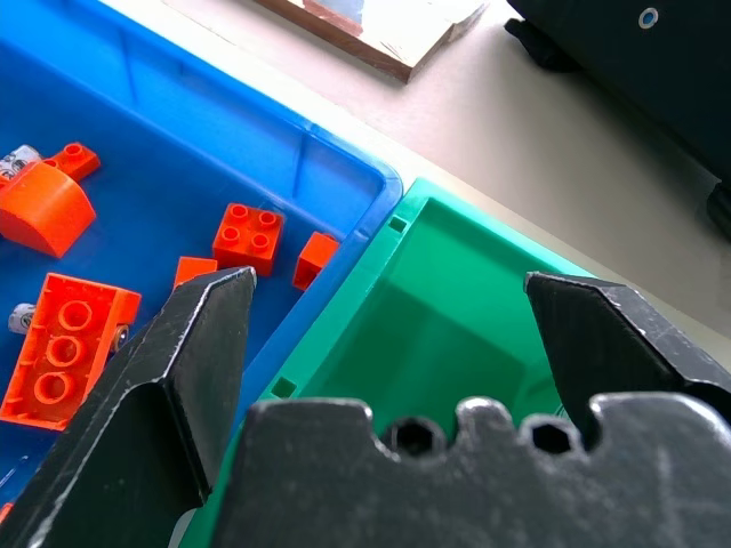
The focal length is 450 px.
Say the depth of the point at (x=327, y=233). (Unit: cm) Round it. 26 cm
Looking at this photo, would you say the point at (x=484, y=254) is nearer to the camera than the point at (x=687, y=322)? Yes
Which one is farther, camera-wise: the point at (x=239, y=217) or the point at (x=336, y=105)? The point at (x=336, y=105)
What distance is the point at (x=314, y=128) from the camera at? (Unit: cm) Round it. 22 cm
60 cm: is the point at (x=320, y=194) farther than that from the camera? No
